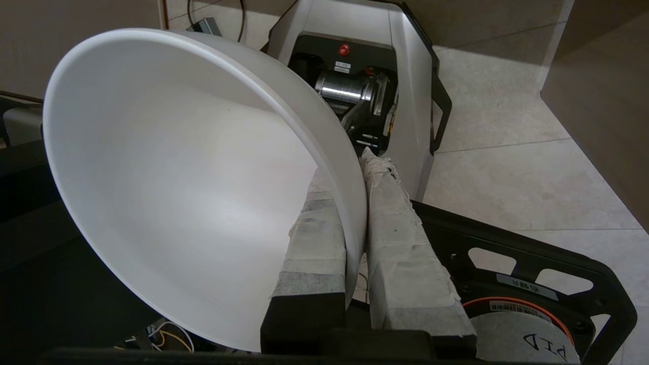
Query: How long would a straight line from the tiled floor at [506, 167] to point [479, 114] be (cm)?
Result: It's about 19.9 cm.
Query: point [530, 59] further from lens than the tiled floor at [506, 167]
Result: No.
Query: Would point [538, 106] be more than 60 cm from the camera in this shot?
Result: Yes.
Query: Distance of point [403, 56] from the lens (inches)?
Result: Maybe 31.0 in.
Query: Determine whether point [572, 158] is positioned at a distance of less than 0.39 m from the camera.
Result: No.
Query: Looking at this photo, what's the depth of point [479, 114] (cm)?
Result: It's roughly 100.8 cm from the lens.
